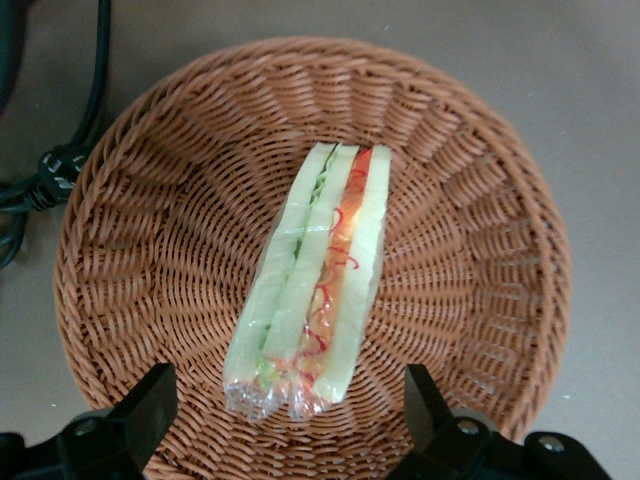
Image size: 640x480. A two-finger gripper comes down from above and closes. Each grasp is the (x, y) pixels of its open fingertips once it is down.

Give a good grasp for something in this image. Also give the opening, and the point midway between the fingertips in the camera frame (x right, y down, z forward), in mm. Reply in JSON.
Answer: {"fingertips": [[236, 247], [354, 400]], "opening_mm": 87, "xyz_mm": [-12, 36, 173]}

